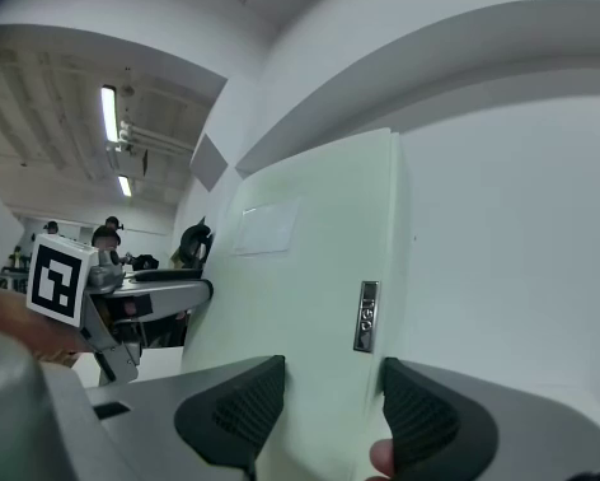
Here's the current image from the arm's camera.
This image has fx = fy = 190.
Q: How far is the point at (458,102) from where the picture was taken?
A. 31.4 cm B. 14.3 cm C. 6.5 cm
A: A
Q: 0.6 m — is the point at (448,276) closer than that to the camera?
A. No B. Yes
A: B
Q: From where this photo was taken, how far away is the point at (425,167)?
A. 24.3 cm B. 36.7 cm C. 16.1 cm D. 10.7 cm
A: B
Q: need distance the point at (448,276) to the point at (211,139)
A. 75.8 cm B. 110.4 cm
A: B
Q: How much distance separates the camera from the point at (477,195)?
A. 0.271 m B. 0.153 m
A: A
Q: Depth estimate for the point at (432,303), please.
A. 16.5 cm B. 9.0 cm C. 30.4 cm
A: C
